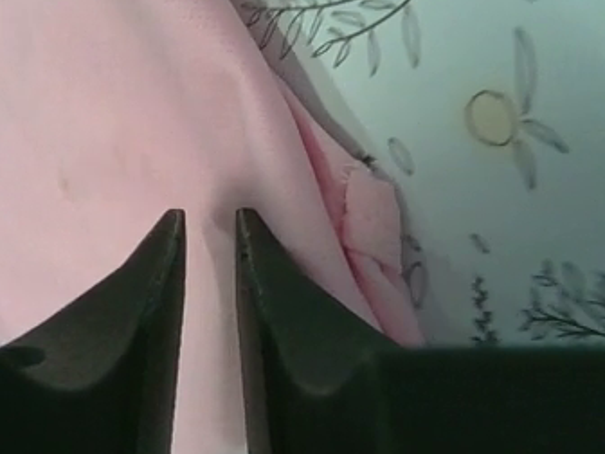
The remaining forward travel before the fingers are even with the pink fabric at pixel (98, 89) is 0.050 meters.
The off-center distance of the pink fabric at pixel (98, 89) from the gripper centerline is 0.031 meters to the left.
